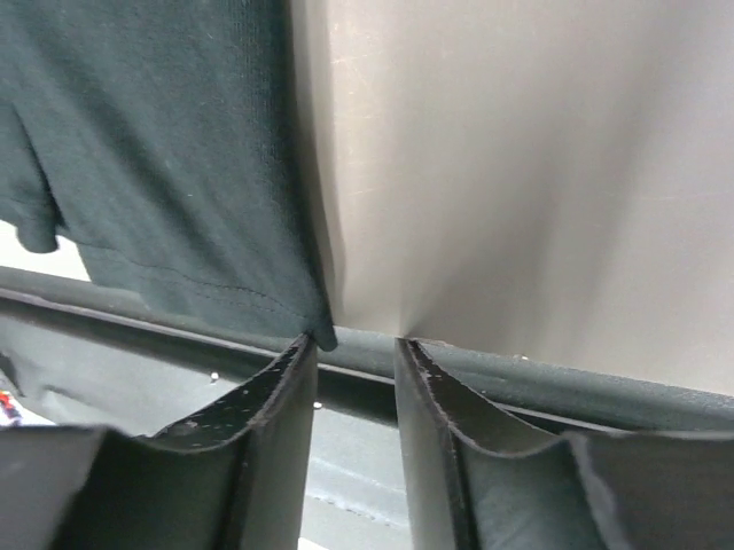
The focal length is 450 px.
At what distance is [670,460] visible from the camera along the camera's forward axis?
0.033 m

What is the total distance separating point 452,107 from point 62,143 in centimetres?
12.5

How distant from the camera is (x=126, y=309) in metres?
0.227

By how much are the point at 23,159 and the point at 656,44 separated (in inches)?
7.11

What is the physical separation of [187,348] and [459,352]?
13.6 cm

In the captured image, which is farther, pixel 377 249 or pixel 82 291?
pixel 82 291

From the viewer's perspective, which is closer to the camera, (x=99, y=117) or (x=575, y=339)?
(x=575, y=339)

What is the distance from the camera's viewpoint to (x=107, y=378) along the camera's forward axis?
0.253m

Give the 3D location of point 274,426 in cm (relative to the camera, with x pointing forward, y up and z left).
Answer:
(7.6, -2.5, 1.6)

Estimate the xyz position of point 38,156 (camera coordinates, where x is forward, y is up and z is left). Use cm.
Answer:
(14.8, 4.1, 10.9)

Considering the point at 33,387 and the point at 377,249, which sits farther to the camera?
the point at 33,387

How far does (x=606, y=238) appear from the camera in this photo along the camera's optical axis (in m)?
0.087

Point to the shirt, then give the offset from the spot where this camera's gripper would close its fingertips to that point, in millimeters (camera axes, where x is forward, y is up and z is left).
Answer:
(161, 150), offset (-25, 56, 53)

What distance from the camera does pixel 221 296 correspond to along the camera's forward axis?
0.149m

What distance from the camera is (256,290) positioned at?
139 mm

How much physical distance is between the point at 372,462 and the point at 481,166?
0.414 ft

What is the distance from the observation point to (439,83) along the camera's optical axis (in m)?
0.084

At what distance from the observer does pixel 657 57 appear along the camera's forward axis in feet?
0.224
